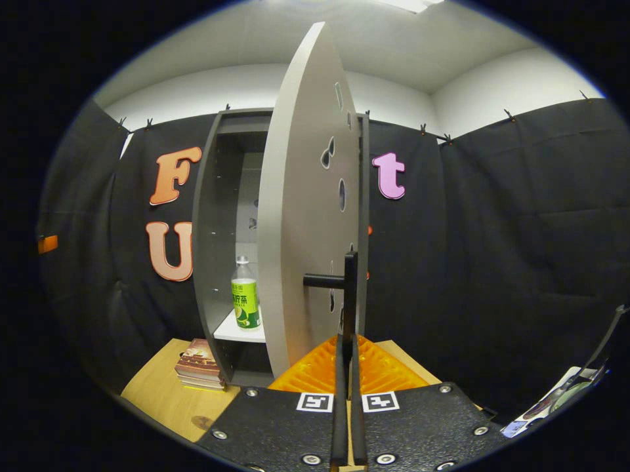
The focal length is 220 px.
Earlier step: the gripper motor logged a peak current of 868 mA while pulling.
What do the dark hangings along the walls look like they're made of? They look like they're made of black fabric.
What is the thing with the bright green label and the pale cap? A drink bottle.
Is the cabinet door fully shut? No, it's open.
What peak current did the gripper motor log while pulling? It logged a peak current of 868 mA.
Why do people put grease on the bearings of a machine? Grease reduces friction and wear so the parts turn smoothly and last longer.
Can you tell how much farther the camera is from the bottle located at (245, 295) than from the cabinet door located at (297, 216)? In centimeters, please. About 16.9 centimetres
